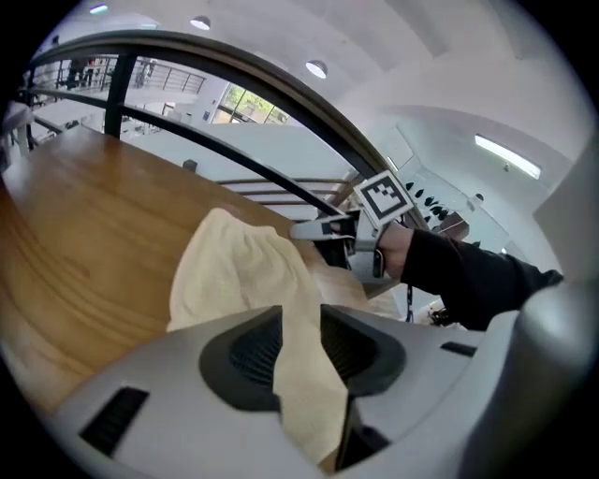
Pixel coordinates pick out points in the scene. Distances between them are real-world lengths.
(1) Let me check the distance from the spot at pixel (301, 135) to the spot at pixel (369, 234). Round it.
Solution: Approx. 6ft.
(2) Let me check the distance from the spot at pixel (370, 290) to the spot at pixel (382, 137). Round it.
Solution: Approx. 10ft.
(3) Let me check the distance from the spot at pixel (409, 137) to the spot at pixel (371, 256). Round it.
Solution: Approx. 12ft.
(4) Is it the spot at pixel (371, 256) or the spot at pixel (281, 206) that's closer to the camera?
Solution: The spot at pixel (371, 256).
